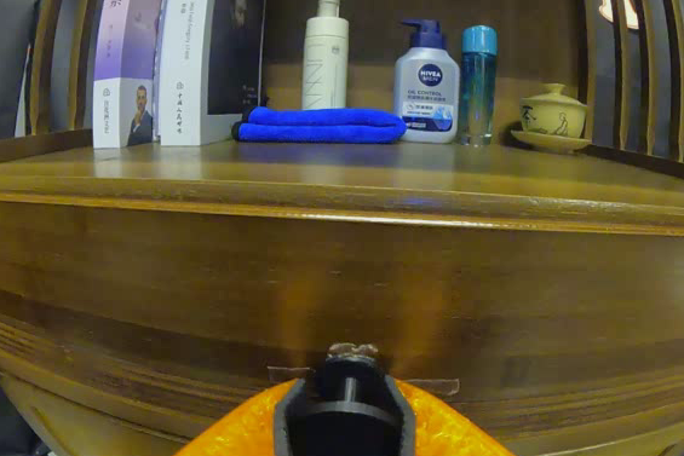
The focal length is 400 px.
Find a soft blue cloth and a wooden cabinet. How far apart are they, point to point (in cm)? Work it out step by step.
Soft blue cloth: at (322, 131), depth: about 30.1 cm
Wooden cabinet: at (369, 286), depth: about 13.5 cm
Difference in the image plane: about 11.4 cm
Depth difference = 30.1 - 13.5 = 16.6 cm
Distance = sqrt(difference in the image plane^2 + depth difference^2) = sqrt(11.4^2 + 16.6^2) = 20.1 cm
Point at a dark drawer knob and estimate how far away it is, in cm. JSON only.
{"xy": [345, 419], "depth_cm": 10.8}
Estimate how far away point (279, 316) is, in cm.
14.1
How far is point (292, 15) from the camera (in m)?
0.417
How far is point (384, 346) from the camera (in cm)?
14.2
